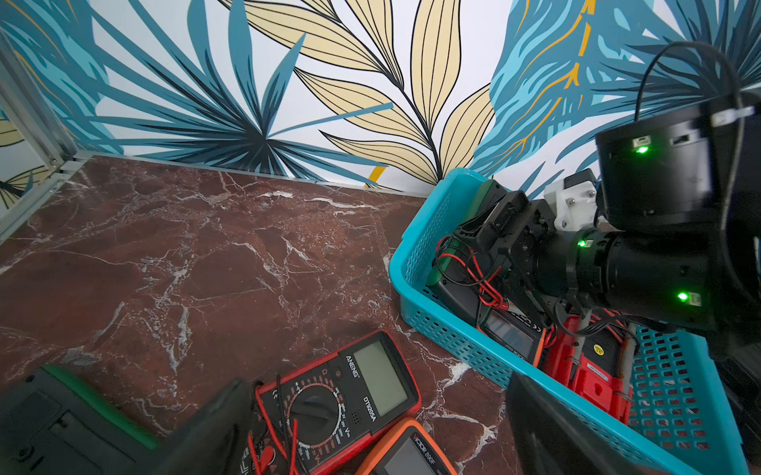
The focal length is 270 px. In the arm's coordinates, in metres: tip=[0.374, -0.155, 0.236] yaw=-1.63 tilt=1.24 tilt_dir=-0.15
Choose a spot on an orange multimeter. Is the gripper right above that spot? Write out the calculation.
Orange multimeter: at (405, 454)
Spot straight below the gripper: (322, 456)
Offset right in the image ≈ 0.071 m
Offset up in the image ≈ 0.002 m
Image right, in the arm's axes = (cos(yaw), sin(yaw)) = (cos(-1.63), sin(-1.63)) = (-0.059, -0.998)
Image up, in the arm's axes = (-sin(yaw), cos(yaw)) = (0.998, -0.059)
Move = offset right × image right + offset up × image up = 0.071 × (-0.059, -0.998) + 0.002 × (0.998, -0.059) = (-0.002, -0.071) m
New position = tip + move = (0.374, -0.155) + (-0.002, -0.071) = (0.372, -0.226) m
Distance to move = √((-0.002)² + (-0.071)²) = 0.071 m
Lined up (within 0.02 m)? 0.071 ≥ 0.02, so no
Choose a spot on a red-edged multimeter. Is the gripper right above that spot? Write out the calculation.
Red-edged multimeter: at (347, 396)
Spot straight below the gripper: (322, 456)
Offset right in the image ≈ 0.017 m
Offset up in the image ≈ 0.044 m
Image right, in the arm's axes = (cos(yaw), sin(yaw)) = (cos(-1.63), sin(-1.63)) = (-0.059, -0.998)
Image up, in the arm's axes = (-sin(yaw), cos(yaw)) = (0.998, -0.059)
Move = offset right × image right + offset up × image up = 0.017 × (-0.059, -0.998) + 0.044 × (0.998, -0.059) = (0.043, -0.020) m
New position = tip + move = (0.374, -0.155) + (0.043, -0.020) = (0.417, -0.175) m
Distance to move = √(0.043² + (-0.020)²) = 0.047 m
Lined up (within 0.02 m)? 0.047 ≥ 0.02, so no
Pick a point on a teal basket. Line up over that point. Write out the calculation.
Teal basket: at (680, 436)
Spot straight below the gripper: (322, 456)
Offset right in the image ≈ 0.353 m
Offset up in the image ≈ 0.018 m
Image right, in the arm's axes = (cos(yaw), sin(yaw)) = (cos(-1.63), sin(-1.63)) = (-0.059, -0.998)
Image up, in the arm's axes = (-sin(yaw), cos(yaw)) = (0.998, -0.059)
Move = offset right × image right + offset up × image up = 0.353 × (-0.059, -0.998) + 0.018 × (0.998, -0.059) = (-0.003, -0.353) m
New position = tip + move = (0.374, -0.155) + (-0.003, -0.353) = (0.371, -0.508) m
Distance to move = √((-0.003)² + (-0.353)²) = 0.353 m
Lined up before the move (within 0.02 m)? 0.353 ≥ 0.02, so no
